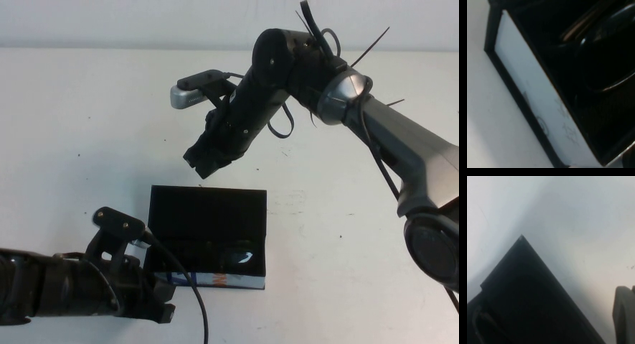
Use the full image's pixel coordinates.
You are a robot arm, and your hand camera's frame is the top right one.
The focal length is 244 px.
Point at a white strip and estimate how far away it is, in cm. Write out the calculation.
Position in the image: (536, 100)
Edge pixels: (498, 27), (582, 165)
Apparent size = √((582 - 498)² + (165 - 27)²) = 162 px
Actual size ≈ 6.1 cm
Depth = focal length · actual size / apparent size = 244 · 6.1 / 162 = 9.2 cm
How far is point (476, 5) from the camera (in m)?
0.114
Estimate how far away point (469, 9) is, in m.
0.113
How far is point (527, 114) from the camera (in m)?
0.109
